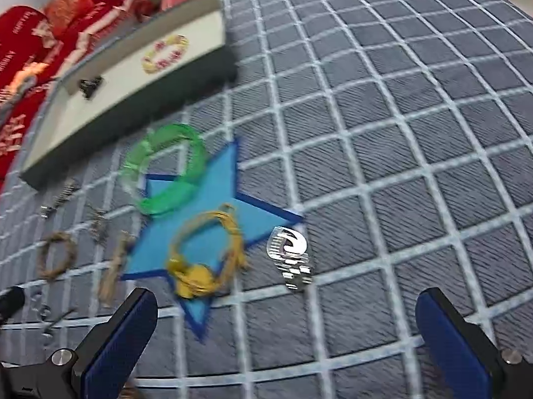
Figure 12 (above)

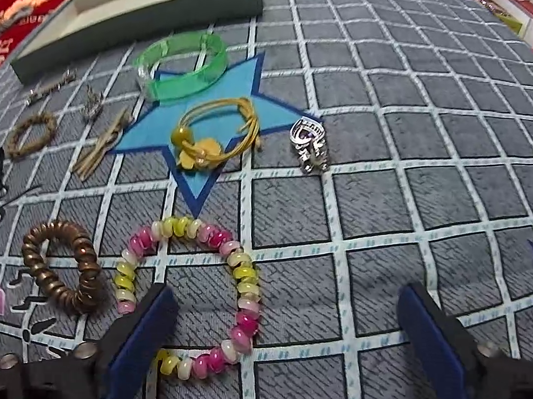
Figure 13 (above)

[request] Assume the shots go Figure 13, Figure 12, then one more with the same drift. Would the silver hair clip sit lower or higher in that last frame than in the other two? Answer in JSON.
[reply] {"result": "lower"}
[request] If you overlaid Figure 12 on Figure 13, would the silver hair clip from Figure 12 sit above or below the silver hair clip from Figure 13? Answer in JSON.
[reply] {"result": "below"}
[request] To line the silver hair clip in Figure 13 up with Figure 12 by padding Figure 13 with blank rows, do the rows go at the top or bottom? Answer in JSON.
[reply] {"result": "top"}
